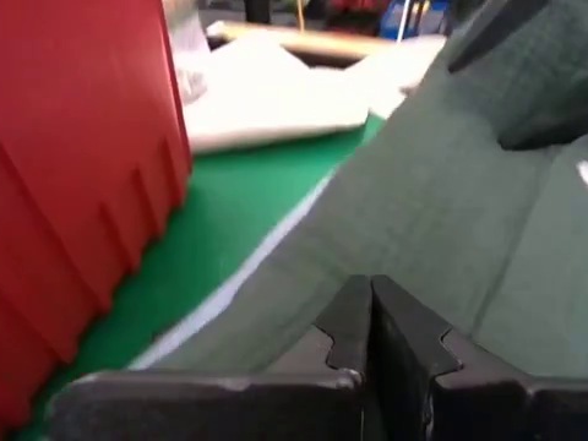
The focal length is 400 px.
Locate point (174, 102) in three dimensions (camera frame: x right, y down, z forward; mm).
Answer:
(-78, -77, 265)

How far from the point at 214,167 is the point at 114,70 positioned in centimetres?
15.7

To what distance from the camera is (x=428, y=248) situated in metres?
0.120

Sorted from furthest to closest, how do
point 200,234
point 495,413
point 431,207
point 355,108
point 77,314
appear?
point 355,108 > point 200,234 > point 77,314 > point 431,207 > point 495,413

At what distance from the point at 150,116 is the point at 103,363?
0.139 m

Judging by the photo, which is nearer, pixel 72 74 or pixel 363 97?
pixel 72 74

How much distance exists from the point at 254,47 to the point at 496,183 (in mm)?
418

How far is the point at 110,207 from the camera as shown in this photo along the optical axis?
8.26 inches

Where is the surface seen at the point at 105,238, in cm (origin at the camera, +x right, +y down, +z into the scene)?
(-9.7, 0.9, 21.1)

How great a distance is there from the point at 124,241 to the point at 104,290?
2.8 centimetres

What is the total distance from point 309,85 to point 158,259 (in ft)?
0.792

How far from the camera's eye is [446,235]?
12.3cm

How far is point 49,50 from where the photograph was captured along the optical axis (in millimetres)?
151

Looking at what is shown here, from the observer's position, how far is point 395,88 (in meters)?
0.403

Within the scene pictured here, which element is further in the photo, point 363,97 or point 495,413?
point 363,97

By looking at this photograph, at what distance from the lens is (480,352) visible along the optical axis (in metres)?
0.062

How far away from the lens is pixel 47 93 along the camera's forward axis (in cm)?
15.3

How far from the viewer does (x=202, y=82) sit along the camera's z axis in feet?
1.346

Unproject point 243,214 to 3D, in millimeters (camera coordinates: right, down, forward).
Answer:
(-38, -4, 301)

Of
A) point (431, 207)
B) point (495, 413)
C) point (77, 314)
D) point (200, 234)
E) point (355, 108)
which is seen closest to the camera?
point (495, 413)

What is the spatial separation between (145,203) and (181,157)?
0.058m

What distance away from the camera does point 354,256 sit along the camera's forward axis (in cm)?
11.6

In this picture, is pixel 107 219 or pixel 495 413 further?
pixel 107 219
